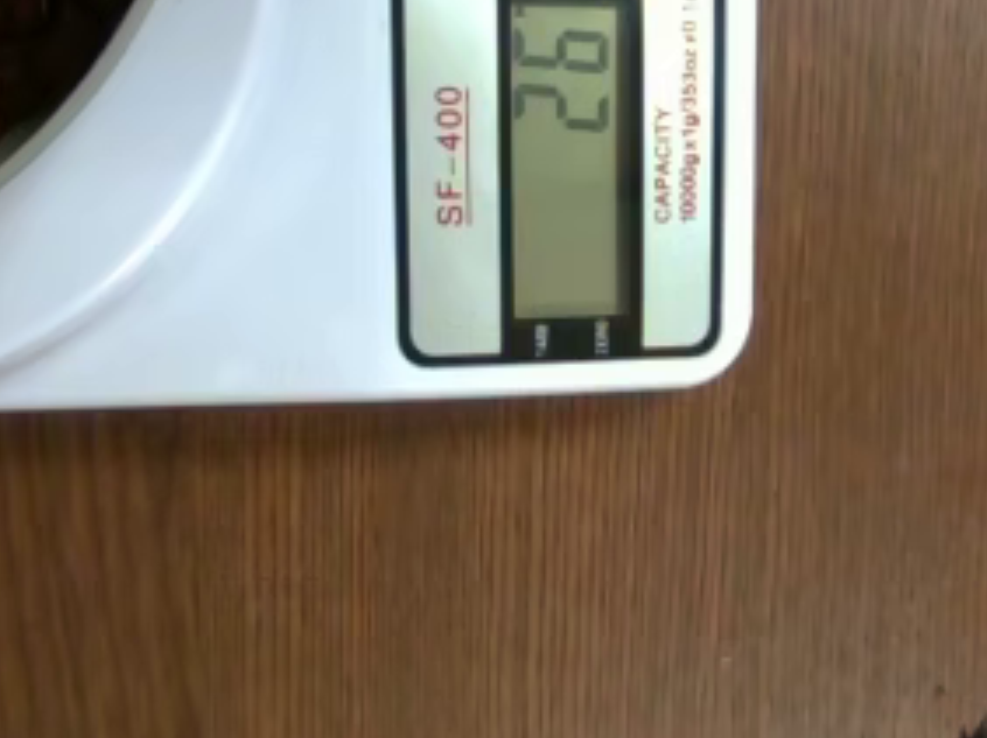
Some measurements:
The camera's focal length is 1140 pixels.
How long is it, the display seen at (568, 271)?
Approximately 0.052m.
